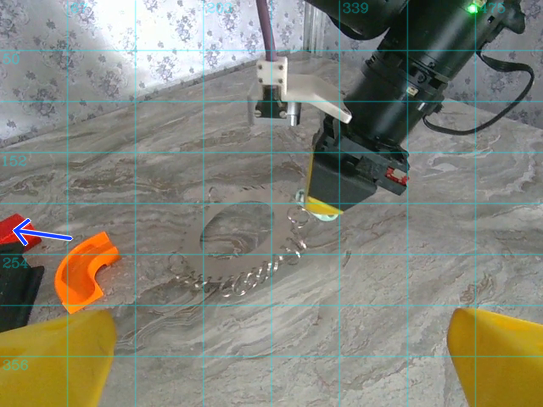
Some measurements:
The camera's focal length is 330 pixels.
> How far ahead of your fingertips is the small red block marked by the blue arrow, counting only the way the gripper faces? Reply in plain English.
The approach-axis offset between the TCP and the small red block marked by the blue arrow is 9.0in.
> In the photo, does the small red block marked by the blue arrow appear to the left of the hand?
yes
